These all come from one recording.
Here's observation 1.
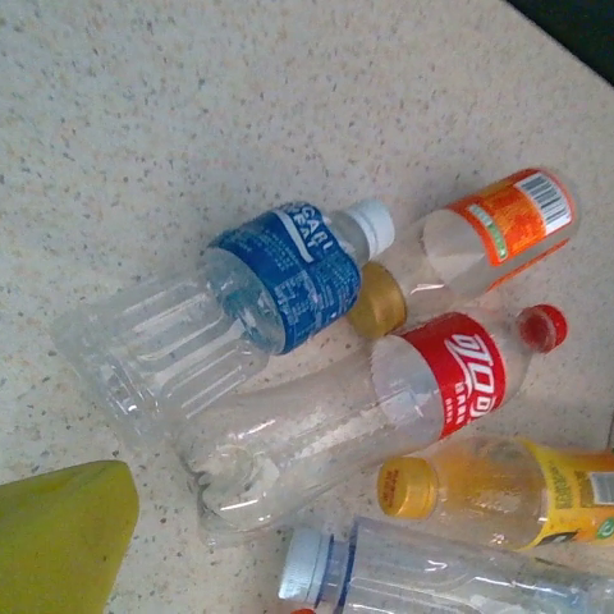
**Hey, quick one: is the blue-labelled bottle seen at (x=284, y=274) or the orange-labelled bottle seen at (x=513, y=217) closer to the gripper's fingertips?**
The blue-labelled bottle

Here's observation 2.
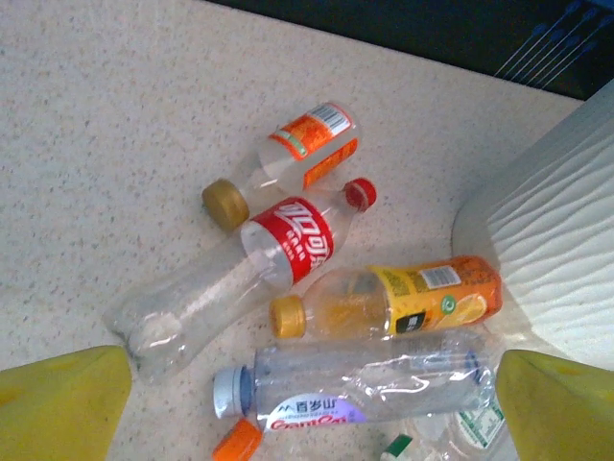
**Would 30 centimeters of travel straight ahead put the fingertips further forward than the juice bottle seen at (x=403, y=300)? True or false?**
True

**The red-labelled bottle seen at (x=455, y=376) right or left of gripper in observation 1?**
Right

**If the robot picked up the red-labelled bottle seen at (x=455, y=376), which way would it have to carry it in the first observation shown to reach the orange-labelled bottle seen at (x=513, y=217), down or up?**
Up

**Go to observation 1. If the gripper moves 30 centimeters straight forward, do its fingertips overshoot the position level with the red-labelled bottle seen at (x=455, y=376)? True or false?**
True

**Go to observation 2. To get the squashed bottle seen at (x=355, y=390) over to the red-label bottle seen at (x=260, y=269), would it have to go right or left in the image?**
Left

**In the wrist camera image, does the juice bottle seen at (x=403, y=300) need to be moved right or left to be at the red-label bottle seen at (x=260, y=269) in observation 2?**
Left

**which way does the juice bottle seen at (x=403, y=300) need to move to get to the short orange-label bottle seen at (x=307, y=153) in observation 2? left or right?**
Left

